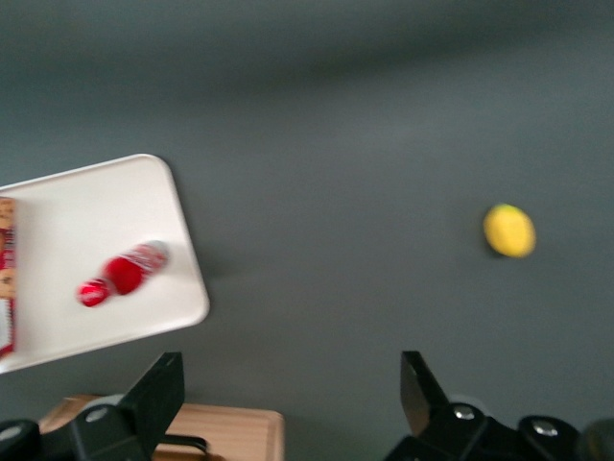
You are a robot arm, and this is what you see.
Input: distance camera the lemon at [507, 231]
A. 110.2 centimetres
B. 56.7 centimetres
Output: B
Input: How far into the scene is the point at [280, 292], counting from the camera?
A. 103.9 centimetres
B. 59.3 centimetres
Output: B
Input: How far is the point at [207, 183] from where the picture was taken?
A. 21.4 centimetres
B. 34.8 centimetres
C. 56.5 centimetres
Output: C
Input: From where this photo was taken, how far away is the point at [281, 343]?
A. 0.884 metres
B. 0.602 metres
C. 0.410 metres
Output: B
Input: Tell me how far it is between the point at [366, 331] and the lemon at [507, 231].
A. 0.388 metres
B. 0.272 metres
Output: B
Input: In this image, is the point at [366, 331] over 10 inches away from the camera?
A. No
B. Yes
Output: B
